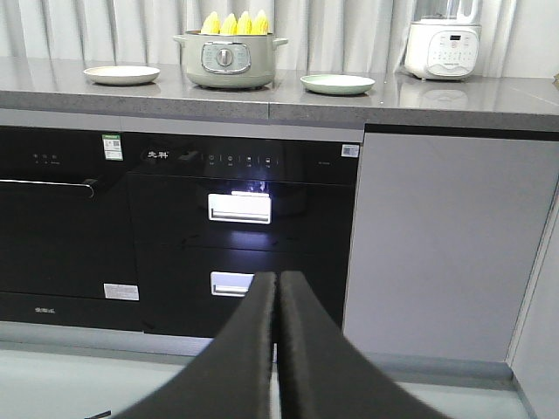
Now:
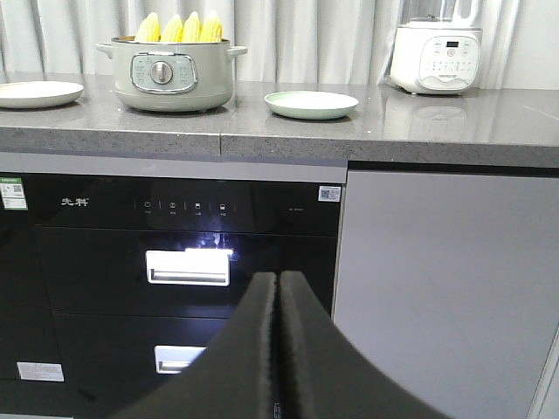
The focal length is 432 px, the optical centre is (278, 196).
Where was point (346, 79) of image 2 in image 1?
[367, 68]
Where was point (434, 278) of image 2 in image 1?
[431, 220]
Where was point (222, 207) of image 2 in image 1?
[267, 160]
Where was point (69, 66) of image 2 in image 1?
[137, 57]
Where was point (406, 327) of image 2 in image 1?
[409, 261]
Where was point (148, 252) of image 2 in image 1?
[209, 195]
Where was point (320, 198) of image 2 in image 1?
[342, 154]
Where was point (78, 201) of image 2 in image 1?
[160, 154]
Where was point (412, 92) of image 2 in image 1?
[422, 78]
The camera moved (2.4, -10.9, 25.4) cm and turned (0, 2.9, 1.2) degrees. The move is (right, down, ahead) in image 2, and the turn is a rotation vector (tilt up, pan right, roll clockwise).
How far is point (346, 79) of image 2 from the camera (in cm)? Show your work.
Same point in image 1: (367, 68)
Lens distortion: small
With the camera's turn undone = (367, 68) rotated by (0, -2.9, -1.2) degrees = (342, 68)
Disparity in y = 68 - 79 = -11 px
Pixels from centre = 68 - 196 = -128 px
Depth = (focal length * move down - pixels from centre * move ahead) / disparity = (432 * (-10.9) - (-128) * 25.4) / (-11) = (-4708.8 - (-3251.2)) / (-11) = -1457.6 / (-11) = 132.5 cm
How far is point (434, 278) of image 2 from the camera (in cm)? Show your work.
Same point in image 1: (431, 220)
Lens distortion: small
With the camera's turn undone = (431, 220) rotated by (0, -2.9, -1.2) degrees = (407, 217)
Disparity in y = 217 - 278 = -61 px
Pixels from centre = 217 - 196 = 21 px
Depth = (focal length * move down - pixels from centre * move ahead) / disparity = (432 * (-10.9) - 21 * 25.4) / (-61) = (-4708.8 - 533.4) / (-61) = -5242.2 / (-61) = 85.9 cm
